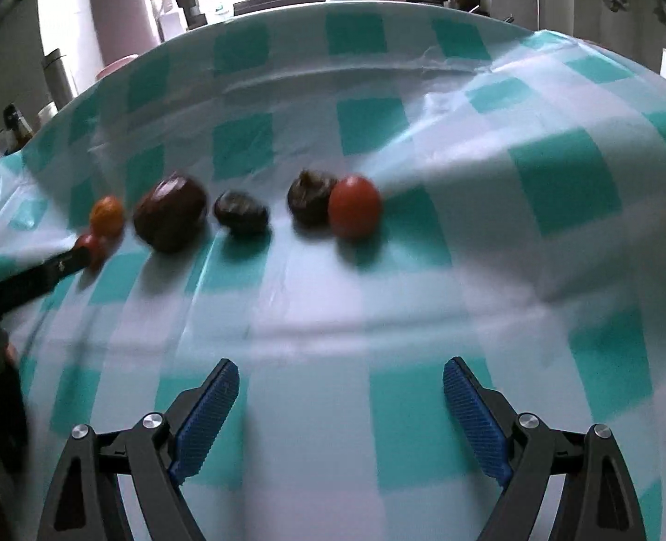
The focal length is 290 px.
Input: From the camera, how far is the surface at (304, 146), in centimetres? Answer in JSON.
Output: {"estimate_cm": 22.5}
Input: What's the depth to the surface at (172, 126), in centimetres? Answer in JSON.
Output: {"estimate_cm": 23.0}
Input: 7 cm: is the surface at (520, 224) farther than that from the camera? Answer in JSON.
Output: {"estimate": true}
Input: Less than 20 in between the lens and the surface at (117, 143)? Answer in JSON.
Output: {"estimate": true}
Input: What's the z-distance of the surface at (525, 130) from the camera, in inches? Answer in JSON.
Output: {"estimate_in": 5.3}
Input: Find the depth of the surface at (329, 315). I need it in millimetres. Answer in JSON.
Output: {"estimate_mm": 151}
